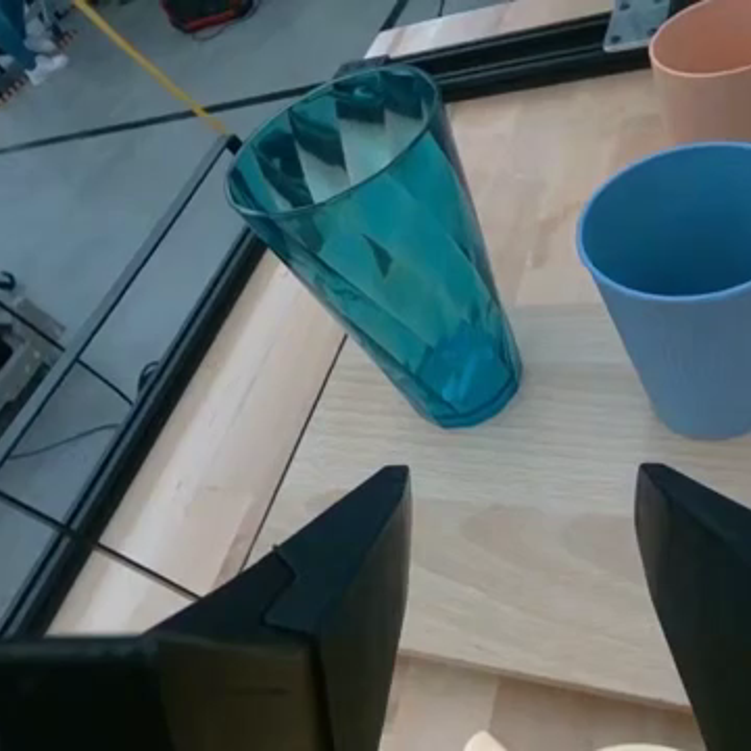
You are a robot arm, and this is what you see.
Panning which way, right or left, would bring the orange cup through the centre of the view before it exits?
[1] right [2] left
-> 1
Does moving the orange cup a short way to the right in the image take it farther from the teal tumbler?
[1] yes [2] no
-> 1
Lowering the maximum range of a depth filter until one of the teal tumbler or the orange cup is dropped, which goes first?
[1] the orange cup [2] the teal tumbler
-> 1
